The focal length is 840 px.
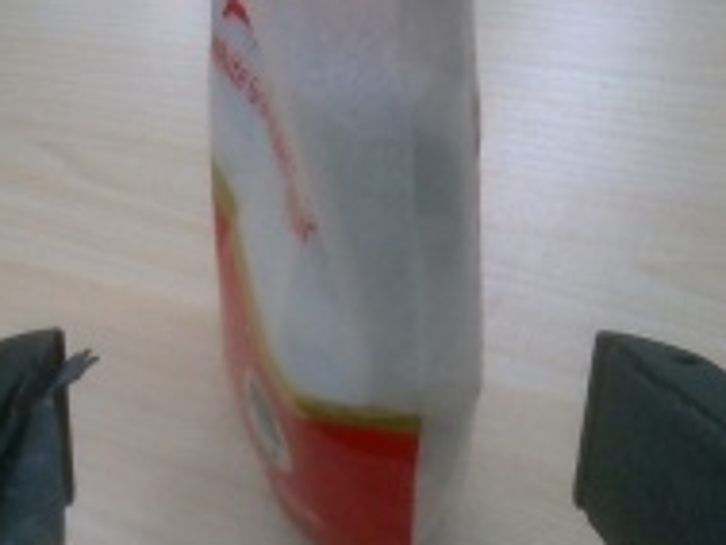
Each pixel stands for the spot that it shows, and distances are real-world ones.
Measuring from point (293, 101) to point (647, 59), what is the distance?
0.31 metres

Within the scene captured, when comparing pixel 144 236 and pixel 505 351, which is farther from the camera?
pixel 144 236

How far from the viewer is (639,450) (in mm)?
92

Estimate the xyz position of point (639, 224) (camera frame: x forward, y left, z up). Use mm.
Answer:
(288, -88, 15)

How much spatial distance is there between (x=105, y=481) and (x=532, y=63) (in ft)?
0.88

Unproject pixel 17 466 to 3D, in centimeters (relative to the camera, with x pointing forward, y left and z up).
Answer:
(7.7, 3.4, -1.9)

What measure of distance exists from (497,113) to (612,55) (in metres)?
0.07

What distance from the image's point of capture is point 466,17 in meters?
0.09

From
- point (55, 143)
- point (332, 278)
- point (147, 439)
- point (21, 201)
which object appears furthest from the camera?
point (55, 143)

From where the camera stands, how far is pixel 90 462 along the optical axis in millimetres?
203

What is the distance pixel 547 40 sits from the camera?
0.40 metres

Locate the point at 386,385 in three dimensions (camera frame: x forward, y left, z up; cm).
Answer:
(13.1, -0.3, -1.8)

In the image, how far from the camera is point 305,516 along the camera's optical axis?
0.17 m

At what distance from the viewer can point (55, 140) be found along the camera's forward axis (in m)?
0.33

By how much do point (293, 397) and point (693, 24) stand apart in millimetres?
334

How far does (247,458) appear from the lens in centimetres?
20.6

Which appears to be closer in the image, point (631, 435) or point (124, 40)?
point (631, 435)

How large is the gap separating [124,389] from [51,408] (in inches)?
5.62

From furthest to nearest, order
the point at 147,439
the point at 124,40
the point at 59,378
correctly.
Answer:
the point at 124,40 > the point at 147,439 > the point at 59,378

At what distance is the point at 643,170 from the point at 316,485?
204mm

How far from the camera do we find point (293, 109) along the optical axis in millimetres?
104

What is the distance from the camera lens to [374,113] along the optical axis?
99mm

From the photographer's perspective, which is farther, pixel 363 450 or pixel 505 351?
pixel 505 351
